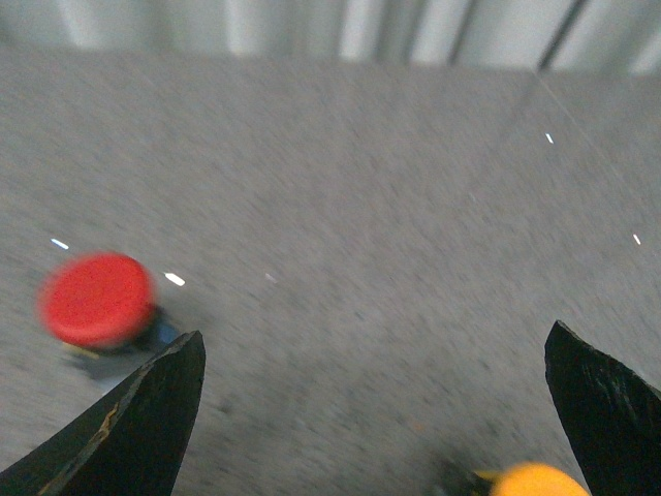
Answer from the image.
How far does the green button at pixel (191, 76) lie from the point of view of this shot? Not in this picture
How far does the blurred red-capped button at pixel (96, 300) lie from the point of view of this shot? Approx. 147 mm
